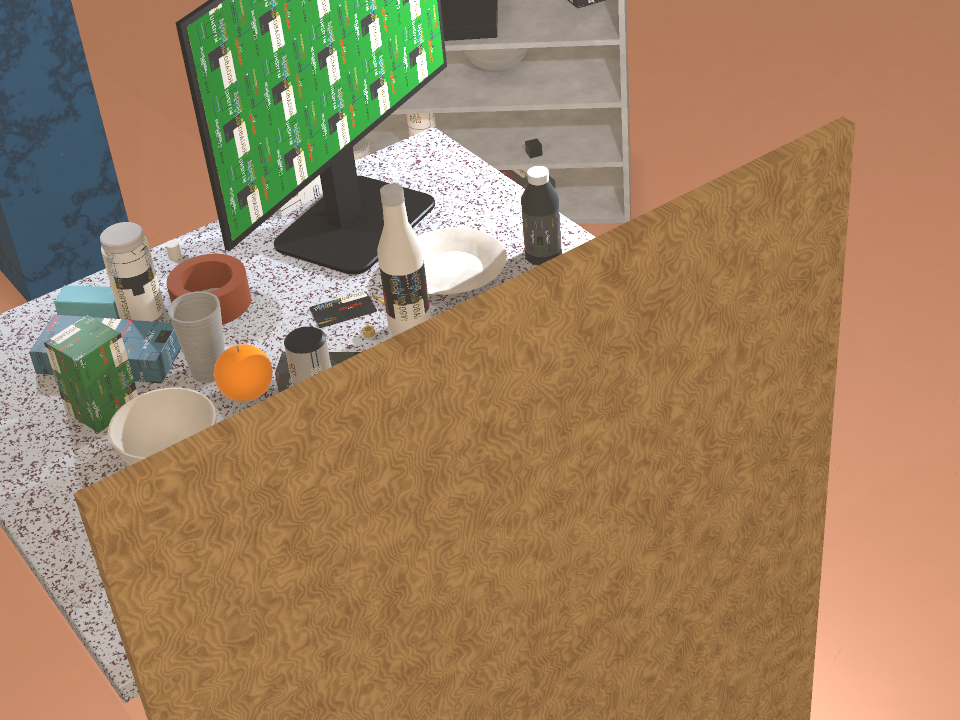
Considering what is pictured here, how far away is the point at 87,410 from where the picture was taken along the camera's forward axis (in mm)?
2106

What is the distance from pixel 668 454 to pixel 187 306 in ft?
2.258

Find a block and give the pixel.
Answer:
(86, 302)

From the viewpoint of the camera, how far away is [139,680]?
157.9 centimetres

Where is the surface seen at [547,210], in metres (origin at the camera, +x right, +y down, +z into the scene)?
(0.095, -0.210, 2.275)

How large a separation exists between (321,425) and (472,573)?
0.339 meters

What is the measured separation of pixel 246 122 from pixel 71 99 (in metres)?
1.602

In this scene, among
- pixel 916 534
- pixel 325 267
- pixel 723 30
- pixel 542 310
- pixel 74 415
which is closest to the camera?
pixel 542 310

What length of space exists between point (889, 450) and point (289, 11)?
1637mm

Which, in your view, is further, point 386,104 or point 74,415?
point 386,104

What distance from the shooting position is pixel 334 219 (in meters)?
2.426

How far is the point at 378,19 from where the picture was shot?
7.682 feet

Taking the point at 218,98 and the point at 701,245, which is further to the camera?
the point at 218,98

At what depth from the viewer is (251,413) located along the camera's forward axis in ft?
4.952

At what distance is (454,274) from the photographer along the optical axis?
2.326 meters

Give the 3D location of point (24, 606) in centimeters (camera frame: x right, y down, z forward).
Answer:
(-86.5, 46.8, 307.5)

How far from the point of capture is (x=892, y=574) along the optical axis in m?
2.962

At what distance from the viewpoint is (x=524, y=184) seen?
4.007 meters
